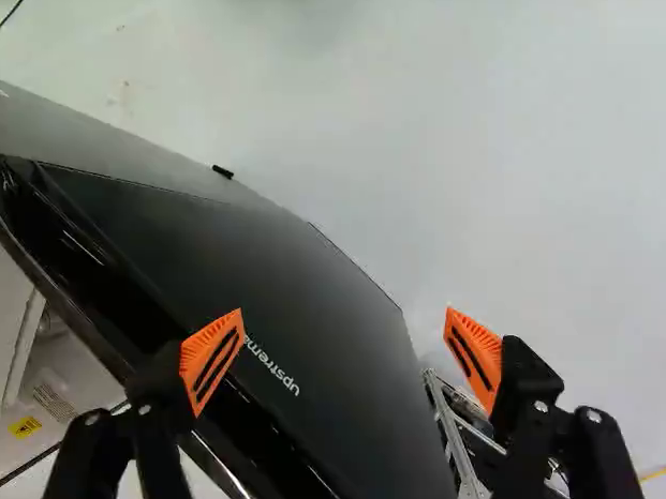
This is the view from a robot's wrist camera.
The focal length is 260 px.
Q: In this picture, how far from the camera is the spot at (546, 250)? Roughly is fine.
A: 79 cm
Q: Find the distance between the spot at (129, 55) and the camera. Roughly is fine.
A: 108 cm
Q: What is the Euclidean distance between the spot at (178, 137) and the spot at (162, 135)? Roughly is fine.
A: 8 cm
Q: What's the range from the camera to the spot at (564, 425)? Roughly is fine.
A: 9 cm
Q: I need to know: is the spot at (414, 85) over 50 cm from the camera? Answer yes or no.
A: Yes
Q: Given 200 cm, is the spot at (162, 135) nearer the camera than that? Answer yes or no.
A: Yes
